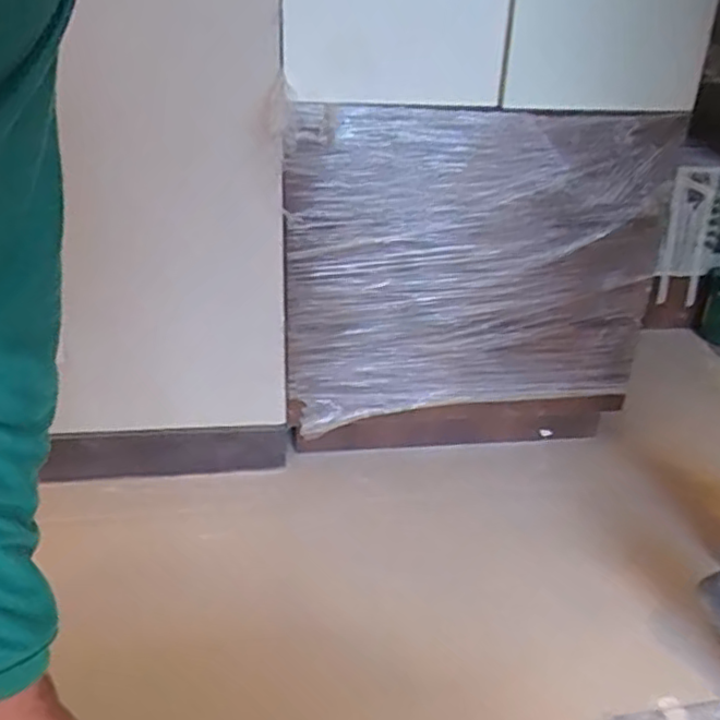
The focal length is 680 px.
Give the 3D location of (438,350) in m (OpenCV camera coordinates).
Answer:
(0.154, -0.018, 1.348)

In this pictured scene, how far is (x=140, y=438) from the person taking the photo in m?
1.350

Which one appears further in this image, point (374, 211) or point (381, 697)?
point (374, 211)

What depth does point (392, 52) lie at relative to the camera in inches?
55.48

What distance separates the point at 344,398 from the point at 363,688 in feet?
1.726

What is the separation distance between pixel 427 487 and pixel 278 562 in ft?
1.192

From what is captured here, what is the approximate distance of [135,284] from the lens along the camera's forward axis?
1325 millimetres

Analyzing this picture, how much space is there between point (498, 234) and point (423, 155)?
20.2cm

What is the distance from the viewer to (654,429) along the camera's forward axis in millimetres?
1536

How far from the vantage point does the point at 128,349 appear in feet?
4.403

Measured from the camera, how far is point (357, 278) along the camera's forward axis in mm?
1264

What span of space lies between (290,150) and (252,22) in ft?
0.726

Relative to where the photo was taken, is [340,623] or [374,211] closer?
[340,623]

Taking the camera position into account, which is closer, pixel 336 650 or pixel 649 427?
pixel 336 650

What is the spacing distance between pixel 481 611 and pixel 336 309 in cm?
58.7

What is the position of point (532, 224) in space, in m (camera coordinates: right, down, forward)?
(0.321, -0.253, 1.272)

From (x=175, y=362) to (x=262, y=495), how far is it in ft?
1.025

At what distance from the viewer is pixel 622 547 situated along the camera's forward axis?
125.3cm

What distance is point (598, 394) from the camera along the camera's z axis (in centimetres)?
141.5

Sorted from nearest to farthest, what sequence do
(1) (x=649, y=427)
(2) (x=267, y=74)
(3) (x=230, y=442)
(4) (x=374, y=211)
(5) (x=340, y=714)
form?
(5) (x=340, y=714) → (2) (x=267, y=74) → (4) (x=374, y=211) → (3) (x=230, y=442) → (1) (x=649, y=427)

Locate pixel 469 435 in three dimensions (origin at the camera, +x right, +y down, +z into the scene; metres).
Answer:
(0.238, 0.164, 1.483)

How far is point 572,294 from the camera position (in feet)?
4.353

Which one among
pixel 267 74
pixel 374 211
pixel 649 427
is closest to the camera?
pixel 267 74
